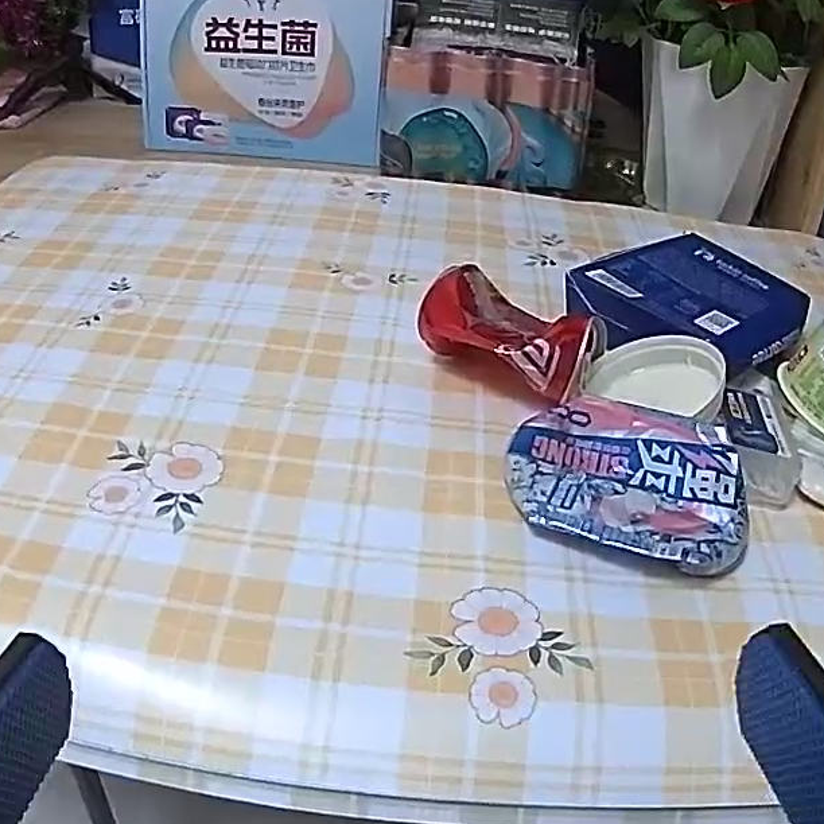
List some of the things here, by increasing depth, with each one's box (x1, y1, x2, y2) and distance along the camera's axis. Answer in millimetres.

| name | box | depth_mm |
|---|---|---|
| crushed blue can | [506, 397, 749, 576] | 390 |
| crushed red can | [419, 265, 603, 403] | 461 |
| white round plastic container | [583, 337, 727, 421] | 463 |
| dark blue box | [565, 234, 811, 373] | 541 |
| white vase | [644, 42, 808, 225] | 758 |

